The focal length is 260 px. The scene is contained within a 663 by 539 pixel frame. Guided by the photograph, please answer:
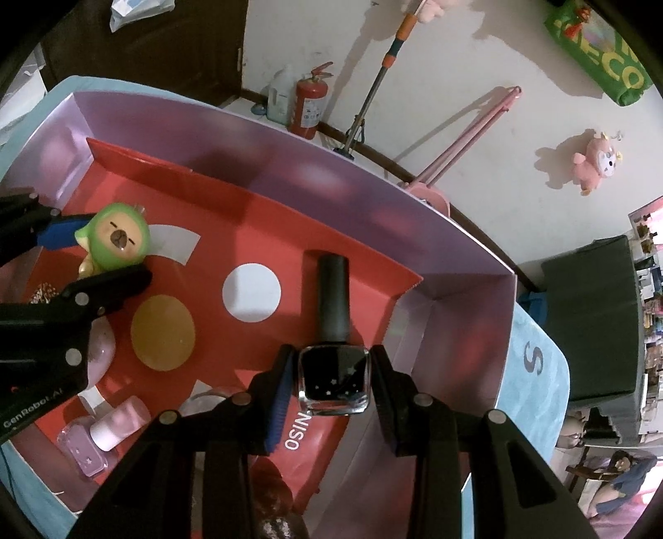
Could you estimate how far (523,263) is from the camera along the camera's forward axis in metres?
1.08

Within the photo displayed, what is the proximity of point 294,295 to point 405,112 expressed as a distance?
98.4cm

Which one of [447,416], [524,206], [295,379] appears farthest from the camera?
[524,206]

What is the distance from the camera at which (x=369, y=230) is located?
0.383ft

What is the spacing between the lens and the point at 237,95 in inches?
39.03

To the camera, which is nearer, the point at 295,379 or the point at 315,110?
the point at 295,379

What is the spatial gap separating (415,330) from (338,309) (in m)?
0.06

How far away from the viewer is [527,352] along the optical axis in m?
0.18

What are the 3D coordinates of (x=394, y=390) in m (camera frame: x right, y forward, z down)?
(0.022, 0.083, 0.037)

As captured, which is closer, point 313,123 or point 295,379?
point 295,379

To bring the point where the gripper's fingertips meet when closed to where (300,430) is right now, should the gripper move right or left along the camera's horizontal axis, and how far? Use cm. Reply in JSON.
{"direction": "left", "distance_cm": 1.8}

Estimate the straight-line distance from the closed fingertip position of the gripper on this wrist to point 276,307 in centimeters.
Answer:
4.0

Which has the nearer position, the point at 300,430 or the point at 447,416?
the point at 447,416

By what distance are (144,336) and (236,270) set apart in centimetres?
6.2

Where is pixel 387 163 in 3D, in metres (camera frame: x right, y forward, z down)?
(0.254, 1.046, -0.567)

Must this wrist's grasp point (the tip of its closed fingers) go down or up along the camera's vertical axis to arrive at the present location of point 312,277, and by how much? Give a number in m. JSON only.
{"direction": "up", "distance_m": 0.042}

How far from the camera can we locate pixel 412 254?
120mm

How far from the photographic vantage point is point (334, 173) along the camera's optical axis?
94 mm

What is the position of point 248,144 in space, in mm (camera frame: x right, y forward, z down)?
(-36, 92, -61)

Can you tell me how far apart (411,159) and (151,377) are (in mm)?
1149

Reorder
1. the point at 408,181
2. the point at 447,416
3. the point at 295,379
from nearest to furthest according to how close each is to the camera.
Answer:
the point at 447,416 → the point at 295,379 → the point at 408,181

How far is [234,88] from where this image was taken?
0.93 m

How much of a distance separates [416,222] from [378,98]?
0.99 m

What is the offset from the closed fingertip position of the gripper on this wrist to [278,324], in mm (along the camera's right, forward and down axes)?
(-29, 1, -17)

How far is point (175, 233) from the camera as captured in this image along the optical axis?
0.13 metres

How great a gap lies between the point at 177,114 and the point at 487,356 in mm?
181

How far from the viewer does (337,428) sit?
12.4 cm
